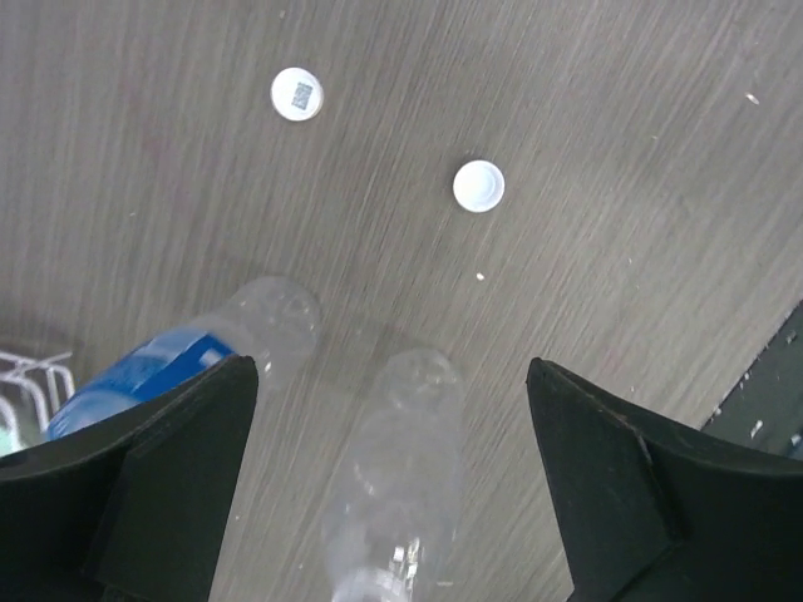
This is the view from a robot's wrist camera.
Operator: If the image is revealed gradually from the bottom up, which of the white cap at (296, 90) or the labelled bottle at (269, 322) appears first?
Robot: the labelled bottle
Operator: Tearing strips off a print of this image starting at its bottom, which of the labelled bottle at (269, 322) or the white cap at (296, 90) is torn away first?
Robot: the labelled bottle
